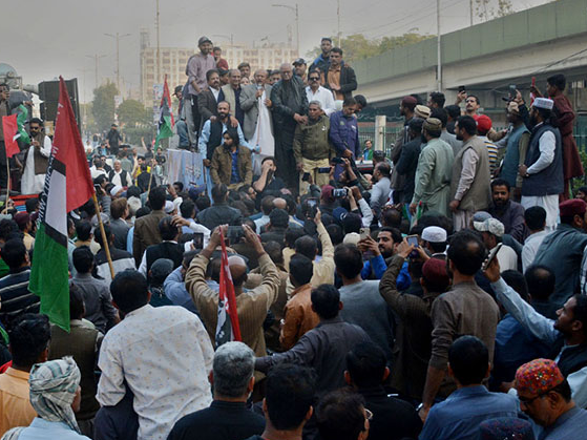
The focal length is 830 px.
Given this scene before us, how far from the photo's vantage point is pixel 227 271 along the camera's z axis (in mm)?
5377

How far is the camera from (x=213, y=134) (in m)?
15.5

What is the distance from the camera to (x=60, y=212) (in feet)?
19.6

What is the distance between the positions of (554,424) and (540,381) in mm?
218

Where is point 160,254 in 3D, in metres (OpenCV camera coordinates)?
(-1.35, 0.35, 8.39)

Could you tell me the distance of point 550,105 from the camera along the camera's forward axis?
31.7 feet

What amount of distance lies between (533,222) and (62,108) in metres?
4.45

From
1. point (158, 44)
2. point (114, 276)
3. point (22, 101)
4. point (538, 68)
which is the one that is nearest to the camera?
point (114, 276)

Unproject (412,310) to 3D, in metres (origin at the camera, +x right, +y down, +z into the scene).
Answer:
(0.83, 0.63, 5.84)

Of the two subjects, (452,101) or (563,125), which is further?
(452,101)

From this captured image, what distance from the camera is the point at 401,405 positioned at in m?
4.67

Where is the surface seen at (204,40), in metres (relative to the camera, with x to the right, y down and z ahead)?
(-1.91, -3.85, 17.79)

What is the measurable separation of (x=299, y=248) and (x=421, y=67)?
4222 cm

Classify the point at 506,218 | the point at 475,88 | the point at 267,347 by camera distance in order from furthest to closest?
1. the point at 475,88
2. the point at 506,218
3. the point at 267,347

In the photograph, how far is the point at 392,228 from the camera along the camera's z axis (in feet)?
26.3

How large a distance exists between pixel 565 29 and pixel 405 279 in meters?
30.0

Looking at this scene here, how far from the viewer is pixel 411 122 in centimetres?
1057

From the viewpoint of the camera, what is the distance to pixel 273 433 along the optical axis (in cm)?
364

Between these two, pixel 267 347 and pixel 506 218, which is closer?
pixel 267 347

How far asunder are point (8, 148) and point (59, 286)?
892cm

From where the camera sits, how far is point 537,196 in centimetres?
993

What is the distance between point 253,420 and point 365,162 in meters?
12.6

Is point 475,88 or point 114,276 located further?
point 475,88
